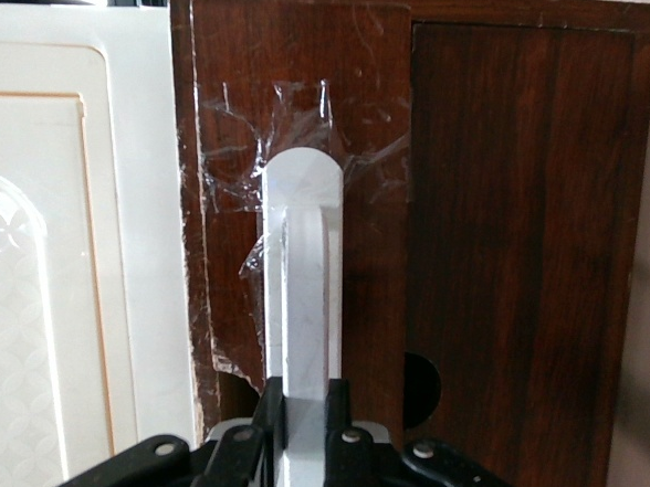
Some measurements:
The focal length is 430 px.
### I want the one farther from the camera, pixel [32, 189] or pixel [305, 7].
pixel [32, 189]

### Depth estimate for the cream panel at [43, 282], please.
0.192 metres

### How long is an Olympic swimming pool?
50 metres

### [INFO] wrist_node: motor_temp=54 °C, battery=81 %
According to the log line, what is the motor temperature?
The motor temperature is 54 °C.

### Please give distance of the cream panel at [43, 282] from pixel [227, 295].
0.086 metres

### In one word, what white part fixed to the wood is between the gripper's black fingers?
Handle

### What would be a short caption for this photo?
Black gripper at dark wooden furniture

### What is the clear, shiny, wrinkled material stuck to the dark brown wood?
Clear sticky tape

